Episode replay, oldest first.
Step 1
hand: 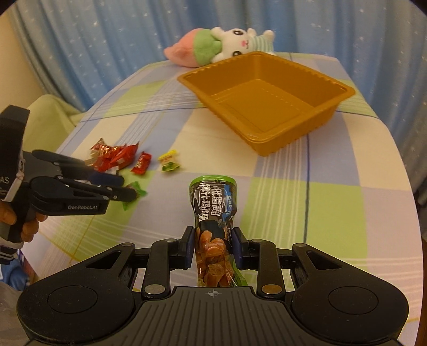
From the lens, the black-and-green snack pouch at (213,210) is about 14.8 centimeters away.
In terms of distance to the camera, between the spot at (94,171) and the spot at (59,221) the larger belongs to the spot at (59,221).
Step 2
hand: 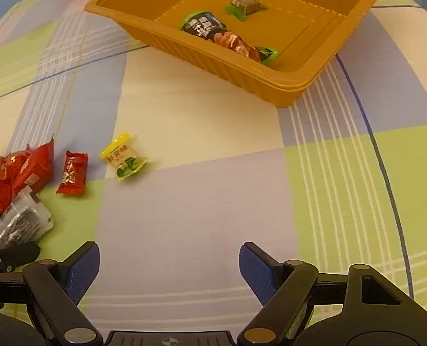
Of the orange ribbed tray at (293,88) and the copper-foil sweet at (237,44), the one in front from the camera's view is the orange ribbed tray.
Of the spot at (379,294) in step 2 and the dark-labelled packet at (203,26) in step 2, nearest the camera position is the spot at (379,294) in step 2.
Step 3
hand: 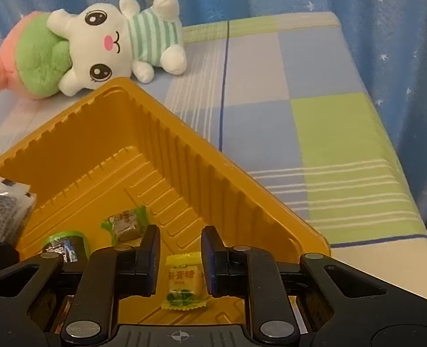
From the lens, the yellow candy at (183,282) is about 21.7 centimeters away.
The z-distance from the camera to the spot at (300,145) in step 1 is 27.3 centimeters.
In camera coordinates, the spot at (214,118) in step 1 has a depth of 35.5 centimeters.
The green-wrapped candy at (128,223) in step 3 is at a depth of 26.1 centimeters.
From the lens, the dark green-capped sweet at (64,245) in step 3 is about 25.2 centimeters away.
